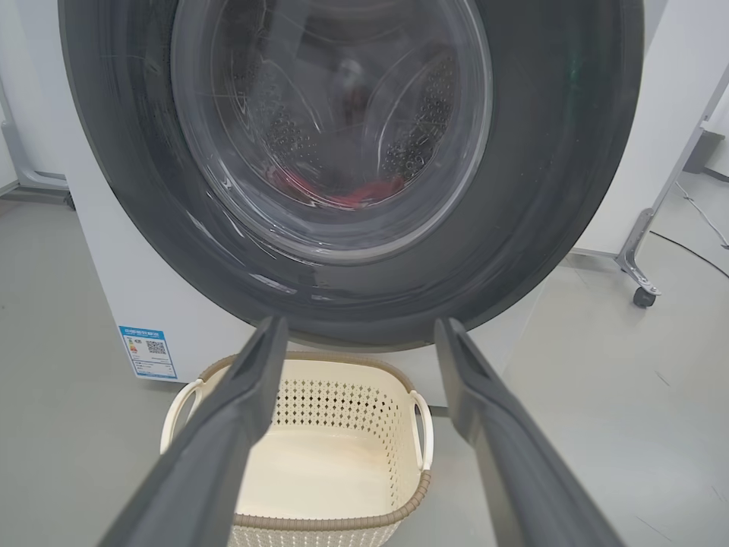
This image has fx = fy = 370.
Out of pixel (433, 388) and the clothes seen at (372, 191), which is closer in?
Of pixel (433, 388) and the clothes seen at (372, 191), the shallower in depth is the clothes seen at (372, 191).
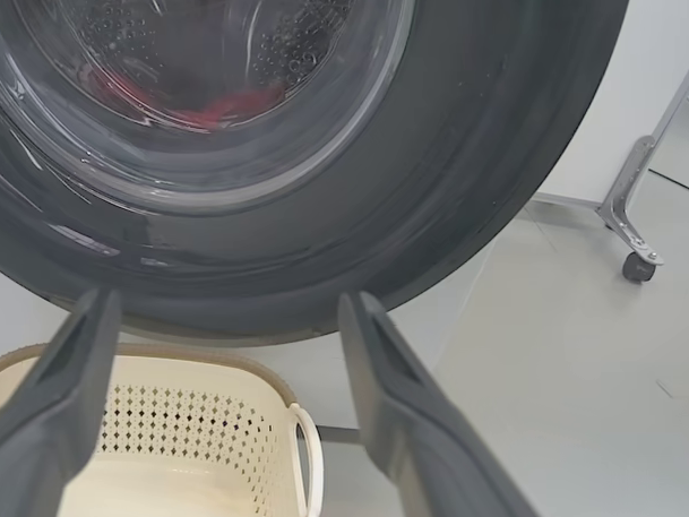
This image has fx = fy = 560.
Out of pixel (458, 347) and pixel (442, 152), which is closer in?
Of pixel (458, 347) and pixel (442, 152), the shallower in depth is pixel (442, 152).
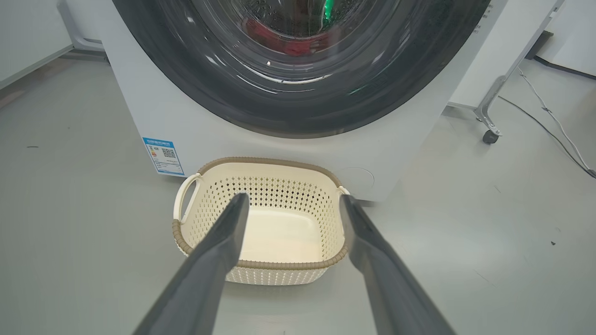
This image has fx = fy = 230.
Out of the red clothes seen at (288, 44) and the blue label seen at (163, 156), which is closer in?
Of the red clothes seen at (288, 44) and the blue label seen at (163, 156), the shallower in depth is the red clothes.
